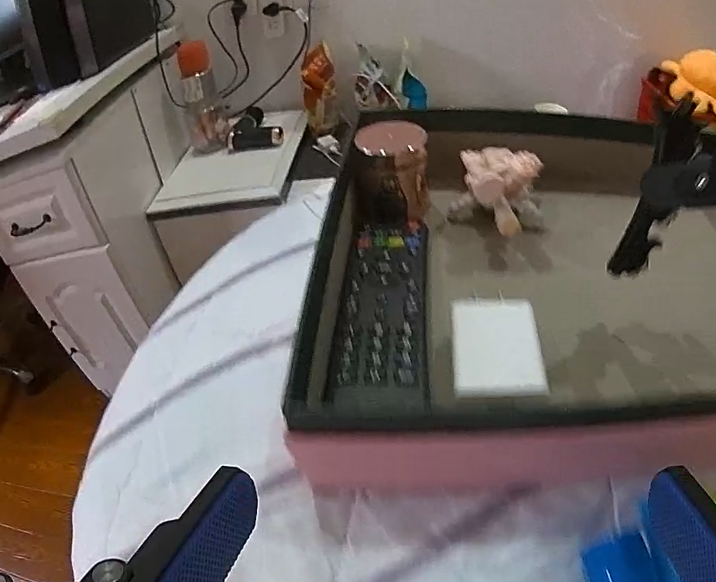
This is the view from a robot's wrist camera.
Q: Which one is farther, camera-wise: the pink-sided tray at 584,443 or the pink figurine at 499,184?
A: The pink figurine.
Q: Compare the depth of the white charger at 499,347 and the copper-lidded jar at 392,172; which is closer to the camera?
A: The white charger.
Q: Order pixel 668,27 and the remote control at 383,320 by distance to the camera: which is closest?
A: The remote control at 383,320.
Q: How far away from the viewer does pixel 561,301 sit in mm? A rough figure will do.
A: Approximately 239 millimeters.
